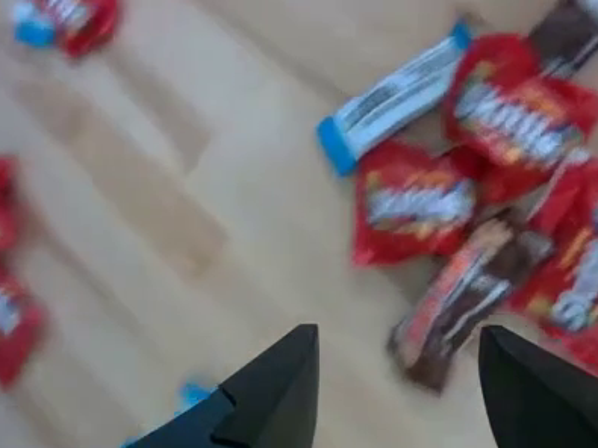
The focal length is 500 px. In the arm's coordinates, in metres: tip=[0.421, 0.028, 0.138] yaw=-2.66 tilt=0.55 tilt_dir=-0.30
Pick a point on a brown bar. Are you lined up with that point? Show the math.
Brown bar: at (467, 311)
Spot straight below the gripper: (501, 314)
Offset right in the picture ≈ -0.015 m
Offset up in the picture ≈ 0.002 m
Picture right, in the arm's axes = (cos(yaw), sin(yaw)) = (cos(-2.66), sin(-2.66)) = (-0.886, -0.463)
Picture up, in the arm's axes = (-sin(yaw), cos(yaw)) = (0.463, -0.886)
Move = offset right × picture right + offset up × picture up = -0.015 × (-0.886, -0.463) + 0.002 × (0.463, -0.886) = (0.014, 0.005) m
Goal = tip + move = (0.421, 0.028) + (0.014, 0.005) = (0.435, 0.033) m
Length of the move = √(0.014² + 0.005²) = 0.015 m
Lined up (within 0.02 m)? 0.015 < 0.02, so yes
